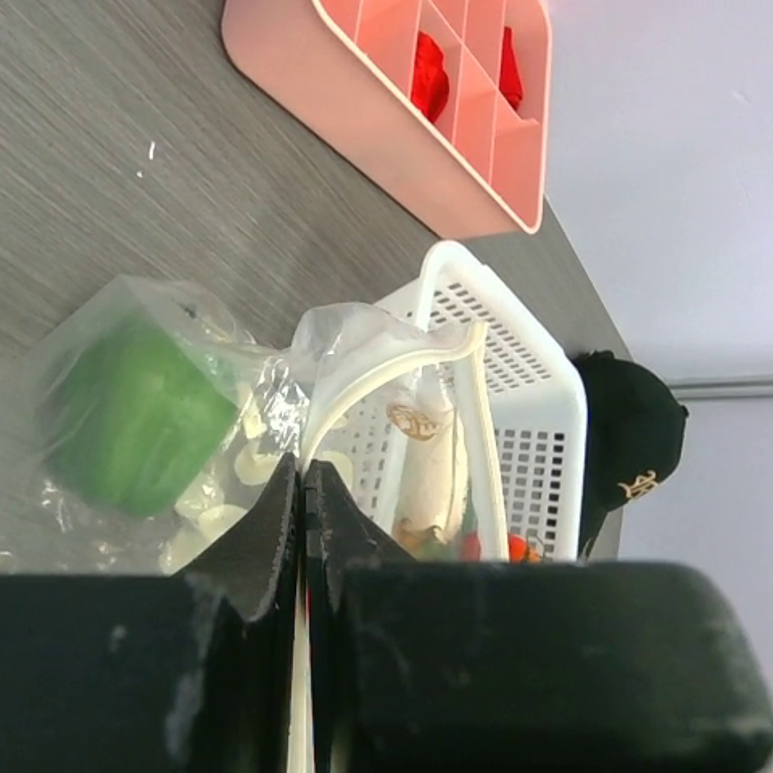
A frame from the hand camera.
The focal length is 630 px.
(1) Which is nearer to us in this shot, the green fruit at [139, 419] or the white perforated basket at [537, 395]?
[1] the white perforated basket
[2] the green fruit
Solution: [2] the green fruit
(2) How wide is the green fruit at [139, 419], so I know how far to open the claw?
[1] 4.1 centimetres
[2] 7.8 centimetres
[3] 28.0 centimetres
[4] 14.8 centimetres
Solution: [2] 7.8 centimetres
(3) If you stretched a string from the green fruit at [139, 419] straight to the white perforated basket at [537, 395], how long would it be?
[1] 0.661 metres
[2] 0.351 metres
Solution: [2] 0.351 metres
